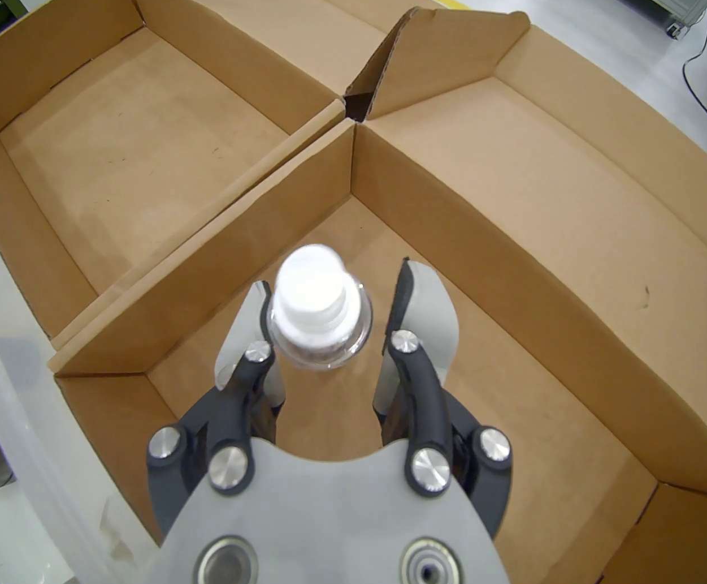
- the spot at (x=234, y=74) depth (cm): 21.7
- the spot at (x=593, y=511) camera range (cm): 16.9
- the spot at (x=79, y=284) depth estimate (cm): 17.9
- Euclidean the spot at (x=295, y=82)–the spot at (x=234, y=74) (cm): 8.9
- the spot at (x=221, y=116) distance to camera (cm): 23.0
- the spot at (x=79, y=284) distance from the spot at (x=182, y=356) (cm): 9.4
